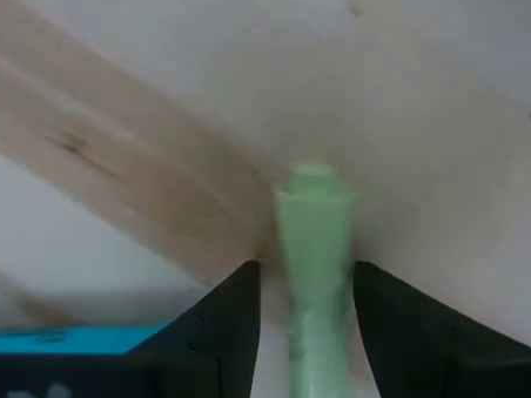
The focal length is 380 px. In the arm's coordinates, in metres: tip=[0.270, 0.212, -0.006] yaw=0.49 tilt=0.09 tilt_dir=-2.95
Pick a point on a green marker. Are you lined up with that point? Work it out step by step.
Green marker: at (311, 248)
Going straight down, the gripper lands at: (311, 273)
Gap right in the picture ≈ 0.000 m
Gap up in the picture ≈ 0.009 m
Picture right, in the arm's axes = (cos(yaw), sin(yaw)) = (cos(0.49), sin(0.49)) = (0.882, 0.471)
Picture up, in the arm's axes = (-sin(yaw), cos(yaw)) = (-0.471, 0.882)
Move = gap right · picture right + gap up · picture up = 0.000 · (0.882, 0.471) + 0.009 · (-0.471, 0.882) = (-0.004, 0.008) m
New position = tip + move = (0.270, 0.212) + (-0.004, 0.008) = (0.266, 0.220) m
Length of the move = √((-0.004)² + 0.008²) = 0.009 m
Lined up (within 0.02 m)? 0.009 < 0.02, so yes
